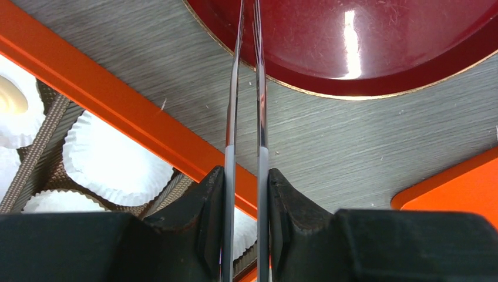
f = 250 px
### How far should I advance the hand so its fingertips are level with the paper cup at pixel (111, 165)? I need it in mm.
The paper cup at pixel (111, 165) is 54 mm ahead.

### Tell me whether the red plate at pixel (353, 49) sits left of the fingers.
no

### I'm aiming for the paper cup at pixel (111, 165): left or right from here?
It's left for the paper cup at pixel (111, 165).

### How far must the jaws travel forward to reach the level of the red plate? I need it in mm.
Approximately 104 mm.

